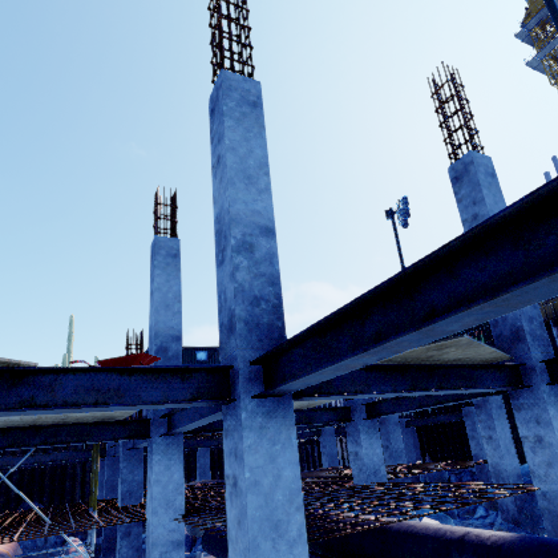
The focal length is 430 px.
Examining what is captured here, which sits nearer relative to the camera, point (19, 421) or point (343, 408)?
point (19, 421)

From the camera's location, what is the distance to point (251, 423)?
4309 millimetres

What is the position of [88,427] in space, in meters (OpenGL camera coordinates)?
(-3.69, -2.89, -8.32)

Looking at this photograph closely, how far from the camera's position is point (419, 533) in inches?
205

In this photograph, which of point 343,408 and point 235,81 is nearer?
point 235,81

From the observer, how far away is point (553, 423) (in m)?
6.25

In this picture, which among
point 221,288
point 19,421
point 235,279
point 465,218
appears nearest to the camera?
point 235,279

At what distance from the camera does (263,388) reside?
14.8 feet

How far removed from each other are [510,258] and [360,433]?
369 inches

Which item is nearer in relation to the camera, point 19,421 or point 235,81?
point 235,81

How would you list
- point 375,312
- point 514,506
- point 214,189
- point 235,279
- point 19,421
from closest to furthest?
point 375,312
point 235,279
point 214,189
point 19,421
point 514,506

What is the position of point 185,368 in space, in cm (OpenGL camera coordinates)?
(-96, -93, -442)

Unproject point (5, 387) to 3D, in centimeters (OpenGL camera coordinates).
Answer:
(-239, -96, -381)

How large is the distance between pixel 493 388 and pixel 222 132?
211 inches

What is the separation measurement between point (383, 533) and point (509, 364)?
3193mm

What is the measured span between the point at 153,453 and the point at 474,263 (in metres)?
7.89

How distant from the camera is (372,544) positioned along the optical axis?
228 inches

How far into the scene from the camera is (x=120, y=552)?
38.0 feet

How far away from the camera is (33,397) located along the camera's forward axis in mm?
3861

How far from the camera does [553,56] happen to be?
47.5m

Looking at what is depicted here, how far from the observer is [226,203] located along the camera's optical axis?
17.5 ft

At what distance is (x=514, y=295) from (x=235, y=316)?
3.21m

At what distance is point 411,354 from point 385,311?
95.8 inches
